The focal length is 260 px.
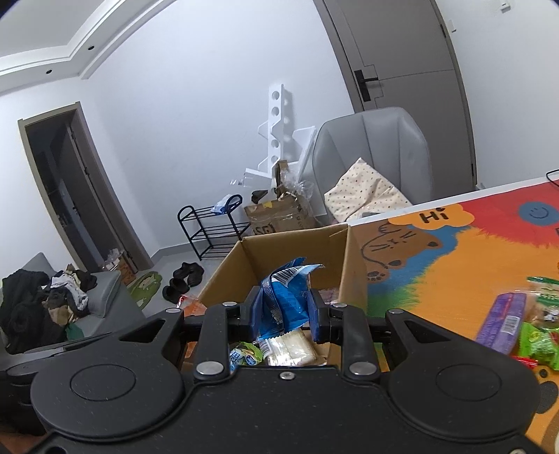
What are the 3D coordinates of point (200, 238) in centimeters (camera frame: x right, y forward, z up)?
(-85.4, 247.2, -8.2)

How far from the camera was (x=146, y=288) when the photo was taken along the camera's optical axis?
2232 millimetres

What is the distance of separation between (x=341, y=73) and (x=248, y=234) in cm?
148.4

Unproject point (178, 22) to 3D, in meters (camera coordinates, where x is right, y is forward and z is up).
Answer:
(-0.907, 1.512, 1.727)

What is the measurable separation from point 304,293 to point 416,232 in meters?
0.352

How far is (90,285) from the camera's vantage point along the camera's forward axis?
4.224 ft

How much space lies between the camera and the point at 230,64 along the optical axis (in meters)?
1.660

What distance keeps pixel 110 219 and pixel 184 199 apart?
39.30 inches

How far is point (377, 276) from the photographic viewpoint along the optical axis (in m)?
0.357

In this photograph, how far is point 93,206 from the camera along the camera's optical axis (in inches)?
91.76

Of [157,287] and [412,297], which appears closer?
[412,297]

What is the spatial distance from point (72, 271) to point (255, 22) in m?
2.273

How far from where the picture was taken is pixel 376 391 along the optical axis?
0.048m

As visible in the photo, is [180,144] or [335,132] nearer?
[335,132]

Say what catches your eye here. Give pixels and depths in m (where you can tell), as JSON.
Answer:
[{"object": "mat", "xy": [437, 279], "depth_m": 0.303}, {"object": "box", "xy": [355, 265]}, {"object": "crumpled blue snack bag", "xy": [285, 300], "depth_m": 0.137}, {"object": "pale wafer-like pack", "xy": [292, 348], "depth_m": 0.246}, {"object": "purple packet", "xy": [500, 323], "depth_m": 0.177}]

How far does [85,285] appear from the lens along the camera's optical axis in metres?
1.281

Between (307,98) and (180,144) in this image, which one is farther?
(180,144)

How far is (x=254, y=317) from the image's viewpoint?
0.105 metres
